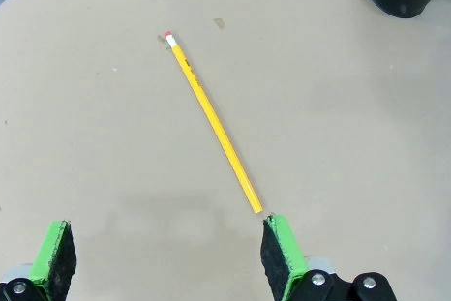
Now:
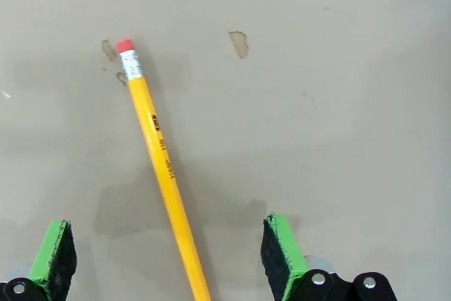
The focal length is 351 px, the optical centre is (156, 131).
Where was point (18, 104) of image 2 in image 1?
[121, 71]
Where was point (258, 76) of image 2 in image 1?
[231, 35]
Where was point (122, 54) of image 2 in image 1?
[166, 37]
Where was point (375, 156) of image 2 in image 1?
[307, 58]
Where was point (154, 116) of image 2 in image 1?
[186, 60]
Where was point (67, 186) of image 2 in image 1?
[149, 104]
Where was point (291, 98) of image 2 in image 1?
[250, 40]
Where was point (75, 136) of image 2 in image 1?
[151, 80]
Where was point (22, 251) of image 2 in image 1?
[127, 148]
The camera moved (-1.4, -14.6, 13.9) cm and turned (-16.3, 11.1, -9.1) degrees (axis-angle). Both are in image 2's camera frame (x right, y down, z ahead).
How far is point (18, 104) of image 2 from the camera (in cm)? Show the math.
Same point in image 1: (121, 71)
Lens distortion: too large to triangulate
Depth by eye: about 15.7 cm
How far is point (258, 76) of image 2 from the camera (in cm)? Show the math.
Same point in image 1: (231, 35)
Lens distortion: too large to triangulate
Depth by eye: about 15.1 cm
